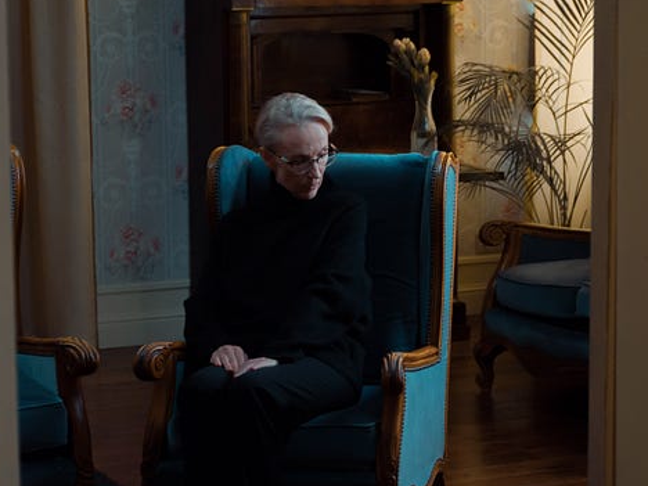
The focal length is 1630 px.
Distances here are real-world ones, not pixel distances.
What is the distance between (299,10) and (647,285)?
3769 mm

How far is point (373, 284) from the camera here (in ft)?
13.8

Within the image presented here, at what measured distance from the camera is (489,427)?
17.1 feet

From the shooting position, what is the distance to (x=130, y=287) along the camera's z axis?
6.34 metres

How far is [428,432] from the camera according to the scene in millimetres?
4062

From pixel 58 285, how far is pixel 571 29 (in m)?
2.30

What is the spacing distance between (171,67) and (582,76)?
1.69 meters

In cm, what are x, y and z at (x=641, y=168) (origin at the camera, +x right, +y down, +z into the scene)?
(49, -11, 248)

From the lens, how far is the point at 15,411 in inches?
84.8

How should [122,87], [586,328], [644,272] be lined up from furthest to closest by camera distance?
1. [122,87]
2. [586,328]
3. [644,272]

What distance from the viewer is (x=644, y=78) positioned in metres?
2.47

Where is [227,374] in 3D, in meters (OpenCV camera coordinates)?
(-0.22, 0.31, 3.81)

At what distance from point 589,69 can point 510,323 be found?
1.59 m

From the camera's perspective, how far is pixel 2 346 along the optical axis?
84.6 inches

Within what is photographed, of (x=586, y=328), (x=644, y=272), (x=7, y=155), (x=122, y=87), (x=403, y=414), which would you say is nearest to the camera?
(x=7, y=155)

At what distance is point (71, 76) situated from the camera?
5974 mm

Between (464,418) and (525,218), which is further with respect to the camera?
(525,218)

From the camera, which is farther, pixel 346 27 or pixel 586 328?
pixel 346 27

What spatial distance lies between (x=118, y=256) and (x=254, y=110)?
2.68 ft

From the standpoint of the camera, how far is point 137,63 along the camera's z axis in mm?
6219

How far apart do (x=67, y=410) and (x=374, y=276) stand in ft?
2.82

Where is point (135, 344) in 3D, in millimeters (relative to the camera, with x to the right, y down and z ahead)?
(-738, 394, 6376)

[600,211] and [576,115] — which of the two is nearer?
[600,211]
